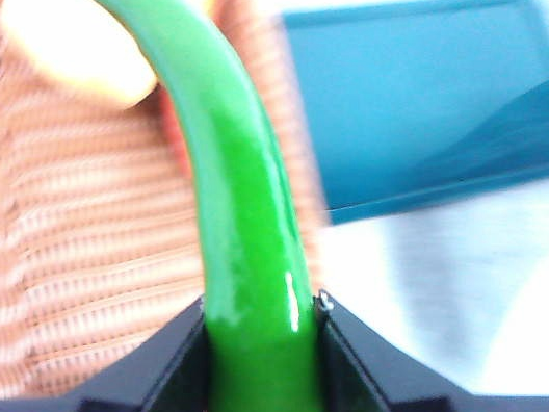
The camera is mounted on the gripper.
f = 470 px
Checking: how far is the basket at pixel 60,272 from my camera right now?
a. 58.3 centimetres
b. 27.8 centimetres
b
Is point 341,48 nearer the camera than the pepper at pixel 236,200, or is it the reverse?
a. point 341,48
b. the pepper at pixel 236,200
b
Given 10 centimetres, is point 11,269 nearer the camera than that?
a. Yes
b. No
b
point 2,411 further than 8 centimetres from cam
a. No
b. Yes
a
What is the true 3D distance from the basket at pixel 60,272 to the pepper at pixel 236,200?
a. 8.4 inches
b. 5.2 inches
a
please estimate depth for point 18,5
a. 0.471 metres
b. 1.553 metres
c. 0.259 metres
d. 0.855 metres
c
